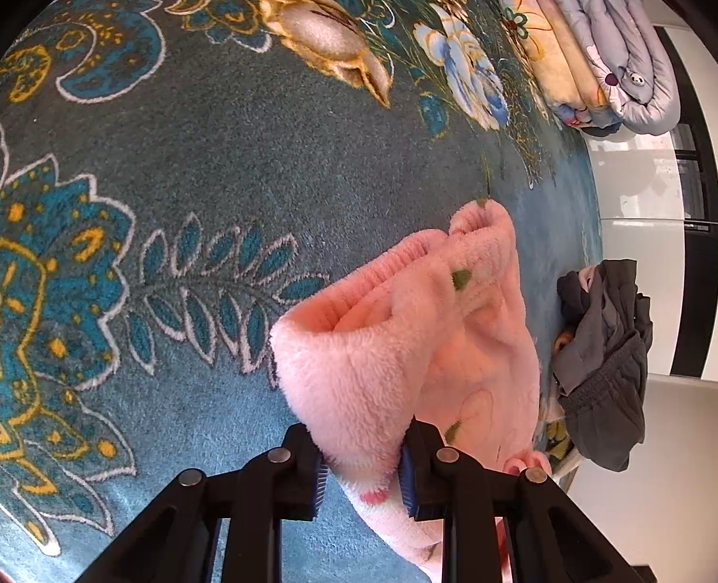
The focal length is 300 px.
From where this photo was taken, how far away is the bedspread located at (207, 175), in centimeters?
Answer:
10.0 centimeters
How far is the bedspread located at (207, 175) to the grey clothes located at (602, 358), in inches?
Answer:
20.4 inches
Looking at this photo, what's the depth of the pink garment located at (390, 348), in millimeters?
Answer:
87 millimeters
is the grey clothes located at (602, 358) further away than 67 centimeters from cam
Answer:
no
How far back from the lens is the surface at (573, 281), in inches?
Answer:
15.5 inches
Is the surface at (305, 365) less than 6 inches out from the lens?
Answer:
yes
